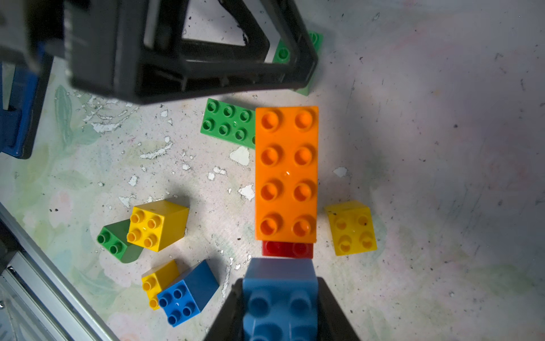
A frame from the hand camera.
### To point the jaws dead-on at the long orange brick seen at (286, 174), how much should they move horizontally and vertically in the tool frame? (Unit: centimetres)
right 0.5 cm; up 4.7 cm

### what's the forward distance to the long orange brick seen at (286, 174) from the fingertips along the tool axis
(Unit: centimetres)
2.2 cm

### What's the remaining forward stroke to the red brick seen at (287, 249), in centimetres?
1.6 cm

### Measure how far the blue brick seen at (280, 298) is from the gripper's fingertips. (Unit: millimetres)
17 mm

